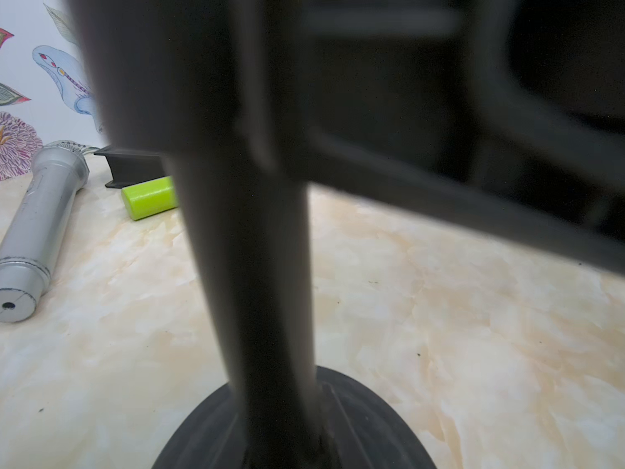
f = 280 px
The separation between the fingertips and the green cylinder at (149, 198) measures 24.2 cm.
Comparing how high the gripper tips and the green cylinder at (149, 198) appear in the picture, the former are lower.
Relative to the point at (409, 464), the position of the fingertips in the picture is higher.
